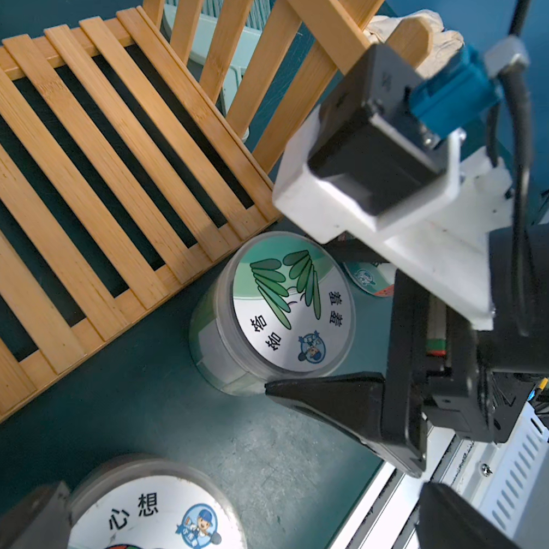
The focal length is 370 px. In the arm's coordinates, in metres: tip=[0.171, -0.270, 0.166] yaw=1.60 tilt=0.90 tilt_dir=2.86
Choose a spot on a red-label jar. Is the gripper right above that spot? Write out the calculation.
Red-label jar: pixel (158, 529)
Where the gripper would land: (180, 471)
Offset right in the picture ≈ -0.008 m
Offset up in the picture ≈ -0.019 m
Picture right, in the arm's axes = (cos(yaw), sin(yaw)) = (cos(1.60), sin(1.60)) = (-0.029, 1.000)
Picture up, in the arm's axes = (-sin(yaw), cos(yaw)) = (-1.000, -0.029)
Move = offset right × picture right + offset up × picture up = -0.008 × (-0.029, 1.000) + (-0.019) × (-1.000, -0.029) = (0.019, -0.007) m
Goal = tip + move = (0.171, -0.270) + (0.019, -0.007) = (0.190, -0.277) m
Distance to move = √(0.019² + (-0.007)²) = 0.02025 m
Lined up (within 0.02 m)? 0.02025 ≥ 0.02, so no
